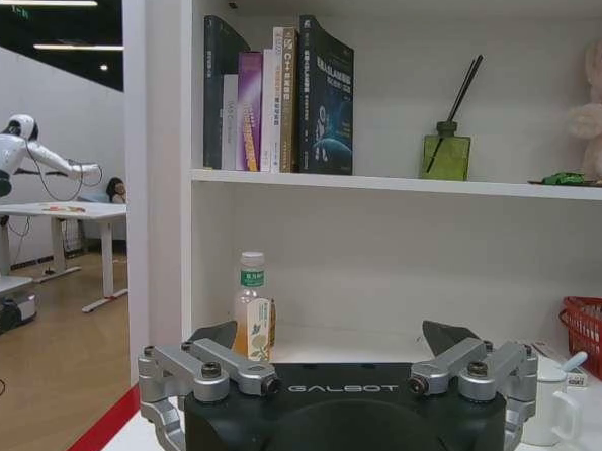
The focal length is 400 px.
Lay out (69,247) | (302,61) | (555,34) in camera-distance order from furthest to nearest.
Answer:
(69,247) > (555,34) > (302,61)

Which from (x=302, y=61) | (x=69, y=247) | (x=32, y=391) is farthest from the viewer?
(x=69, y=247)

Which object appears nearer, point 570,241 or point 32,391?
point 570,241

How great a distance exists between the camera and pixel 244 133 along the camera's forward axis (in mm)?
680

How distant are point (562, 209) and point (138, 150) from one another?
2.944 feet

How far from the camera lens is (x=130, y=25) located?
76.6 centimetres

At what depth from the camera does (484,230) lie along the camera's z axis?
804mm

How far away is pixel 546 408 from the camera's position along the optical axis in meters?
0.484

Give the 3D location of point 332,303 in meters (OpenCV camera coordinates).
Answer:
(0.070, 0.172, 0.864)

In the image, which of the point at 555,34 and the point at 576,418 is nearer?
the point at 576,418

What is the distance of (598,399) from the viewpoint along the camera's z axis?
608mm

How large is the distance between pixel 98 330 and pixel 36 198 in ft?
6.950

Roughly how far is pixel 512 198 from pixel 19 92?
471.6 cm

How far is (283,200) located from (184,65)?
1.104 ft

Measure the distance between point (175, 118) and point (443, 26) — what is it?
1.896ft

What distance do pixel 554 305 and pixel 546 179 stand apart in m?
0.300

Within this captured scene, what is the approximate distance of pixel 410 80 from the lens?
0.787 m

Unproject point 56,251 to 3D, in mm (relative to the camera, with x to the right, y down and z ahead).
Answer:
(-2306, 245, 3785)

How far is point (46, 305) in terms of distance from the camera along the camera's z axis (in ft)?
9.966

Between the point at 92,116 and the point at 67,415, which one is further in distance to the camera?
the point at 92,116

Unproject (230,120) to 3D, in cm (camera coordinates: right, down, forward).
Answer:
(-12.0, -17.9, 68.9)

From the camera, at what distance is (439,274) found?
2.711 feet

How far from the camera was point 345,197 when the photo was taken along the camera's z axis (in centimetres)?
83.5
